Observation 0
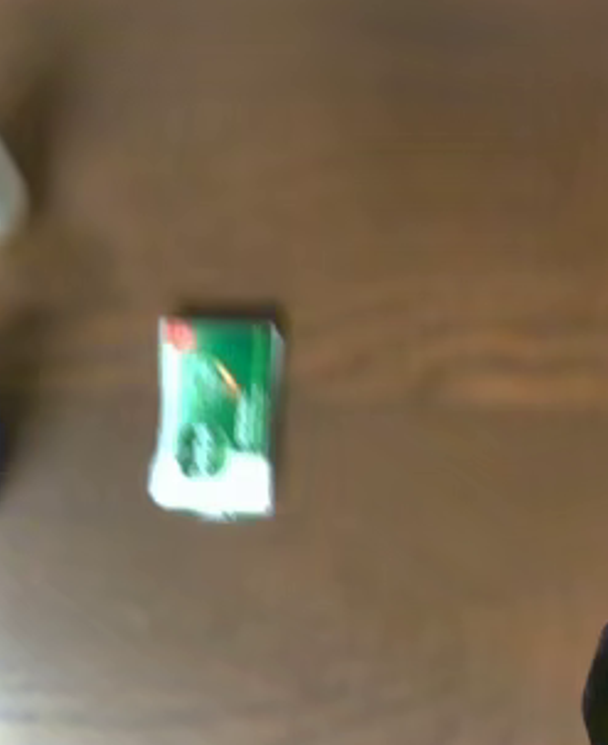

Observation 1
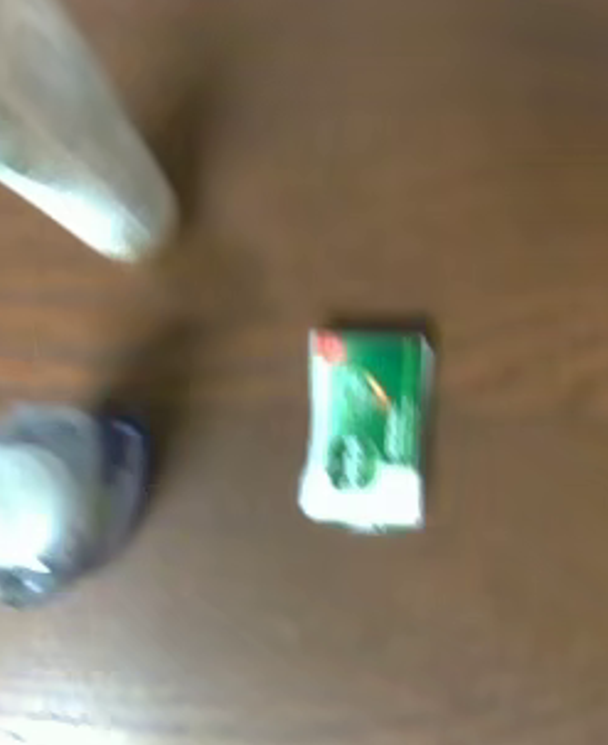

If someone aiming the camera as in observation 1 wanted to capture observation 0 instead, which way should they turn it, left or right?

right

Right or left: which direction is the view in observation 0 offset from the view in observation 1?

right

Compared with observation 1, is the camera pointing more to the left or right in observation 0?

right

